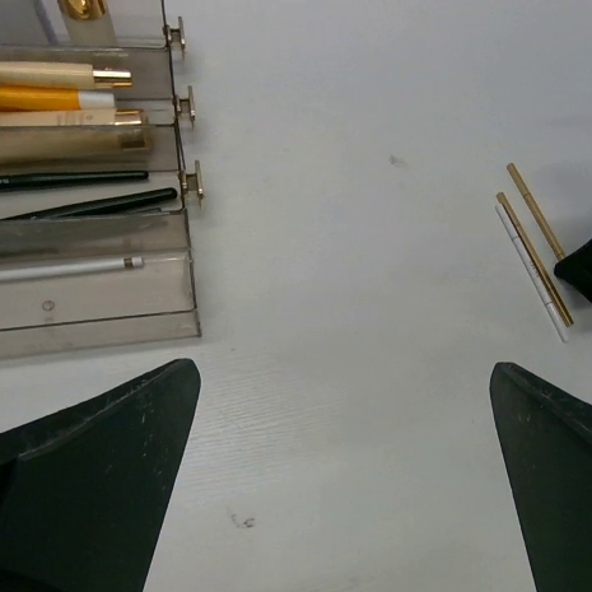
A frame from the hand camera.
Question: Pushing a blind up over this picture from the bottom, which disappears first: the white stick at x=550, y=306 or the thin gold stick at x=502, y=197?
Answer: the white stick

Question: For a person standing where the camera is and facing the same way, which hand, right or left, is nearer to the thin gold stick at x=502, y=197?
Answer: right

